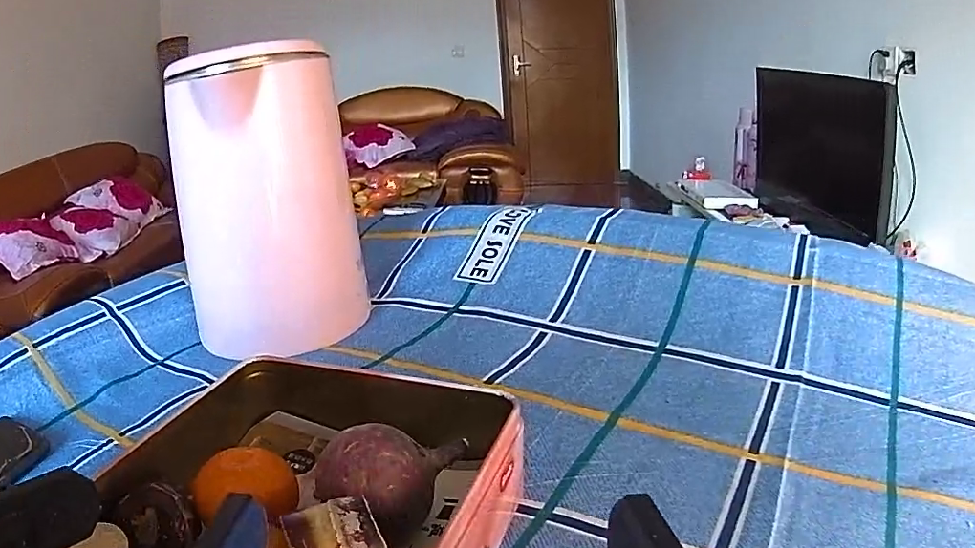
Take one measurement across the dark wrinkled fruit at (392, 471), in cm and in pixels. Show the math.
Real size ≈ 4.3 cm
Opposite edges: (336, 437), (433, 495)
Size in pixels = √((433 − 336)² + (495 − 437)²) = 113 px
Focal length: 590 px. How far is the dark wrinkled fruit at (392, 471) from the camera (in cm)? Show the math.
Distance = focal length × real size / size in pixels = 590 × 4.3 / 113 = 22.5 cm
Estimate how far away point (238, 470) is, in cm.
23.0
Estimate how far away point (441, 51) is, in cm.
385.8
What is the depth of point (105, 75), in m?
3.188
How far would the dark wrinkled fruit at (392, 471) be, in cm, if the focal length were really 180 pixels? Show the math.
Distance = focal length × real size / size in pixels = 180 × 4.3 / 113 = 6.8 cm
